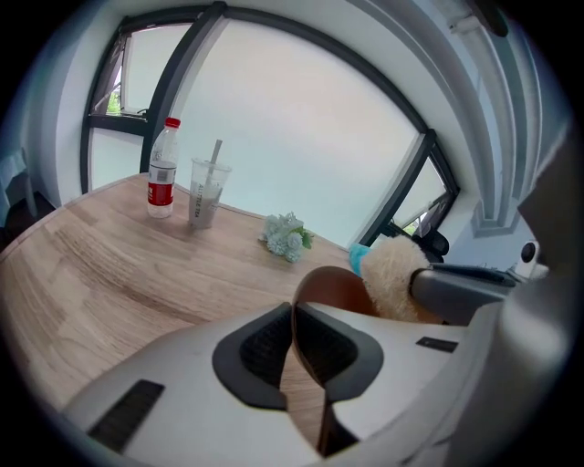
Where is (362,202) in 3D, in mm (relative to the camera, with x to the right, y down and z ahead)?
(539, -211, 950)

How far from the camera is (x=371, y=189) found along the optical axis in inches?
35.69

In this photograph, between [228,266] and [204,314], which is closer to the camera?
[204,314]

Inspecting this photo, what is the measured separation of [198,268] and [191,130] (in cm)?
80.8

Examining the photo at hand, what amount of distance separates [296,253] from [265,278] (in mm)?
102

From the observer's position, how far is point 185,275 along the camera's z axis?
0.191m

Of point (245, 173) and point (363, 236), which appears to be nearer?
point (245, 173)

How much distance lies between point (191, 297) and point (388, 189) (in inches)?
49.63

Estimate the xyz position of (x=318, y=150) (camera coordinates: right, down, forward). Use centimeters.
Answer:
(15.9, -47.0, 73.0)

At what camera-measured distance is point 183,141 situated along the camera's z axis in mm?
579

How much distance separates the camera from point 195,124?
549 mm

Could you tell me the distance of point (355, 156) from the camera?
2.534ft

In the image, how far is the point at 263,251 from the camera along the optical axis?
1.129ft

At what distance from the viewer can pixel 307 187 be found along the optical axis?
0.839 metres

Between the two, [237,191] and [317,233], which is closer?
[237,191]

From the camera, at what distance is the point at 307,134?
2.223ft

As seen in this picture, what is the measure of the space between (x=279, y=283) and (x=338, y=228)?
868mm
